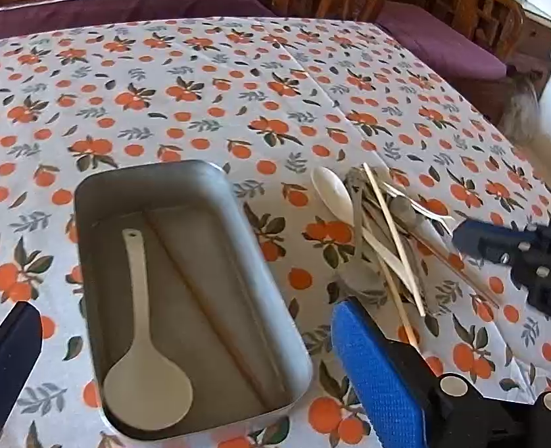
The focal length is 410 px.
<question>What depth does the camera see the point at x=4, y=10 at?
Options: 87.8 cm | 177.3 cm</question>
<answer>87.8 cm</answer>
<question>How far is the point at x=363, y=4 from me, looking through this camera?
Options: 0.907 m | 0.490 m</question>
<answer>0.907 m</answer>
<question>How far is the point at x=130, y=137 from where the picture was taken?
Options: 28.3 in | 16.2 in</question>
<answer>16.2 in</answer>
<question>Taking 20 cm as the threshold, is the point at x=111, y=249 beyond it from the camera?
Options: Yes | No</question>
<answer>Yes</answer>
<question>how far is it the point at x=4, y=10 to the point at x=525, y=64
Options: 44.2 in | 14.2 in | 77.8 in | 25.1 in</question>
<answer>77.8 in</answer>
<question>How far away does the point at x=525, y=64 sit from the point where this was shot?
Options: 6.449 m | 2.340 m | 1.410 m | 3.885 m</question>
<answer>1.410 m</answer>
